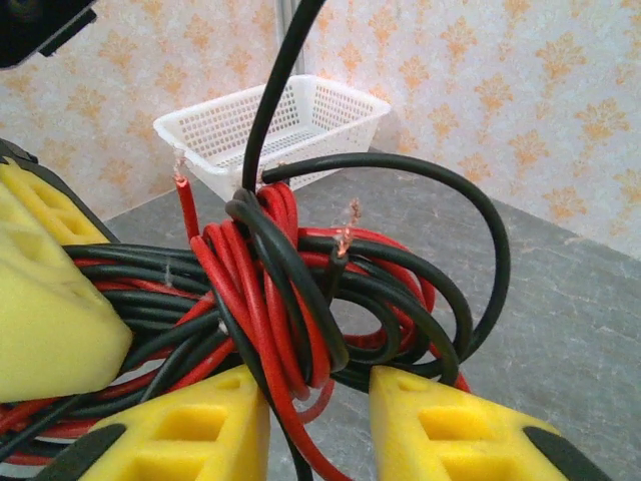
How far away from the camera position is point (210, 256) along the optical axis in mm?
84

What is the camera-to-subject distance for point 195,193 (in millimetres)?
677

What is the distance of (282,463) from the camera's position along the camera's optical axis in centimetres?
34.1

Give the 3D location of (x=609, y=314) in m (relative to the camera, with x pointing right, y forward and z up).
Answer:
(0.332, 0.451, -0.089)

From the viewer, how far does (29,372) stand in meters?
0.076

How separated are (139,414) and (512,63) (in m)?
0.603

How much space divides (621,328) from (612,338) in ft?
0.072

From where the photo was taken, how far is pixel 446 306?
46.7 centimetres

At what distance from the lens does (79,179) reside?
0.645m

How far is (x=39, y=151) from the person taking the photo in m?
0.588

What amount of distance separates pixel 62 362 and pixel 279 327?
0.045 meters

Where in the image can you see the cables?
(300, 281)

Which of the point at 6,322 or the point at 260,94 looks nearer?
the point at 6,322

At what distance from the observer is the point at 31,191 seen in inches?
4.21

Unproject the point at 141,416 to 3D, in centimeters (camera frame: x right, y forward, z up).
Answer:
(-3.1, 6.7, -3.1)

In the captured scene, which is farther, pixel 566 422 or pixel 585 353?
pixel 585 353

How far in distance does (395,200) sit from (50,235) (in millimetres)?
580

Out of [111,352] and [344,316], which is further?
[344,316]
